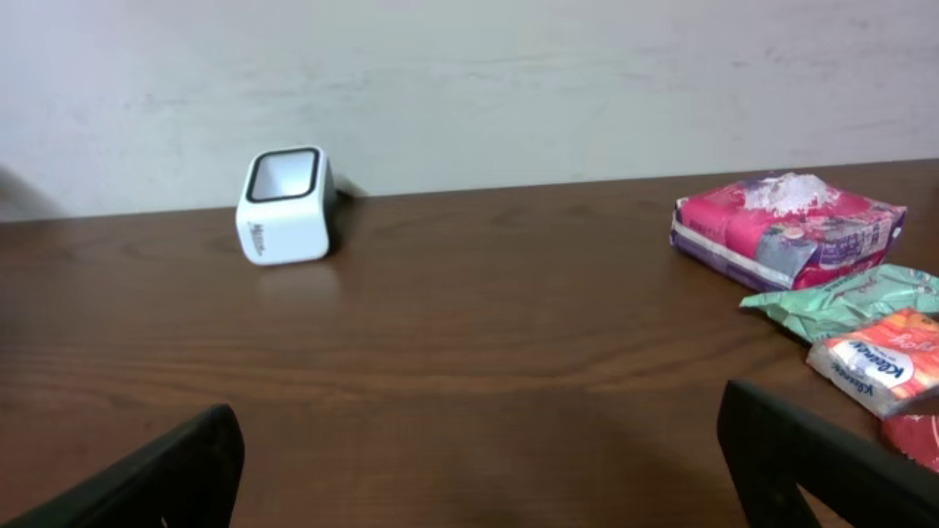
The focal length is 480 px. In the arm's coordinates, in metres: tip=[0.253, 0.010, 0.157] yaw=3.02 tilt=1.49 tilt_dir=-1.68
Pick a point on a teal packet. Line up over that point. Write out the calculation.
Teal packet: at (826, 310)
Spot straight below the gripper: below the image
Gap right in the image ≈ 0.231 m
Gap up in the image ≈ 0.196 m
Image right, in the arm's axes = (cos(yaw), sin(yaw)) = (cos(3.02), sin(3.02)) = (-0.993, 0.121)
Image up, in the arm's axes = (-sin(yaw), cos(yaw)) = (-0.121, -0.993)
Move = gap right × image right + gap up × image up = 0.231 × (-0.993, 0.121) + 0.196 × (-0.121, -0.993) = (-0.253, -0.167) m
Goal = tip + move = (0.253, 0.010) + (-0.253, -0.167) = (0.000, -0.157) m
Length of the move = √((-0.253)² + (-0.167)²) = 0.303 m
Lined up to begin with (within 0.02 m)? 0.303 ≥ 0.02, so no
